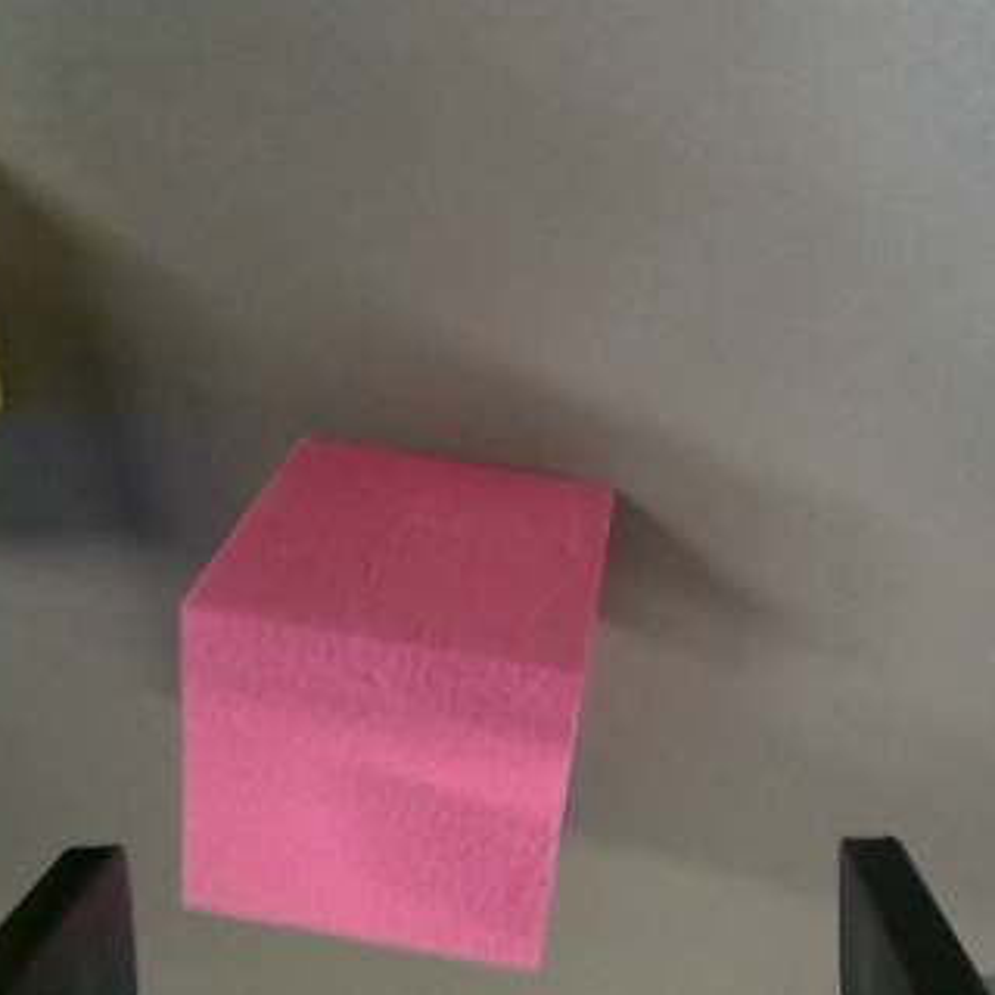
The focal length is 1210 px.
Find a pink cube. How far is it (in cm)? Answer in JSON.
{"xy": [390, 623], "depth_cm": 17.8}
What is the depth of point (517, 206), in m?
0.20
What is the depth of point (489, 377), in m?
0.22
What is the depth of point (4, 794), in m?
0.27
